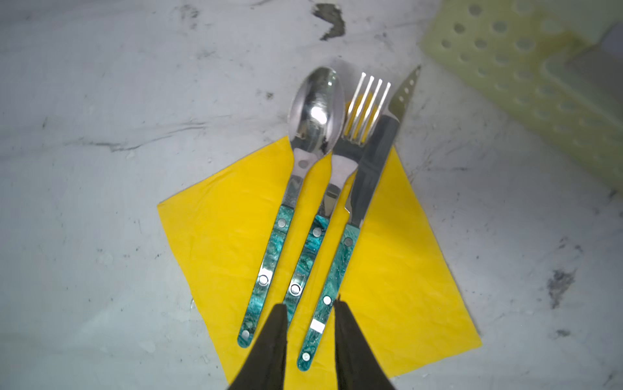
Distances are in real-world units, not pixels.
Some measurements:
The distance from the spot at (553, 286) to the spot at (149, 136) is 13.5 inches.
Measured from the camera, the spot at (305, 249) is 6.7 inches away.
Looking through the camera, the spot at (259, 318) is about 7.1 inches away.
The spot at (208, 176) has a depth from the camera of 7.5 inches.
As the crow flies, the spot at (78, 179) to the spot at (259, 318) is 8.2 inches.
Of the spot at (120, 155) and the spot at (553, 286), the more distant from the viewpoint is the spot at (120, 155).
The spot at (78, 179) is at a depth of 8.1 inches.
